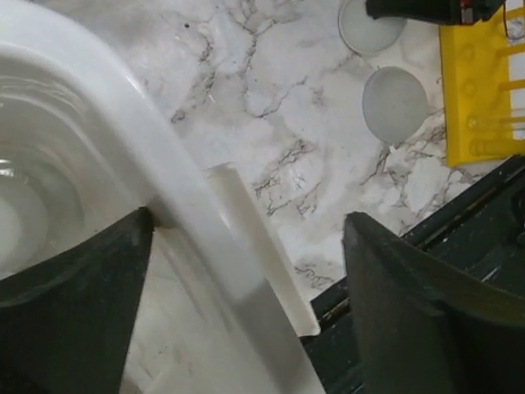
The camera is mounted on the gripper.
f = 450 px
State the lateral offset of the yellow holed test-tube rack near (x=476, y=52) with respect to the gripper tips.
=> Looks like 0.195 m to the right.
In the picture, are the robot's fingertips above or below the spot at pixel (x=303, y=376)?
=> The robot's fingertips appear above the spot at pixel (x=303, y=376) in the picture.
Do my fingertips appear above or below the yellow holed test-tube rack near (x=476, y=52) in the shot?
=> In the shot, the fingertips are below the yellow holed test-tube rack near (x=476, y=52).
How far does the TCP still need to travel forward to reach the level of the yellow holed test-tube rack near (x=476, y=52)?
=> Approx. 0.255 m.
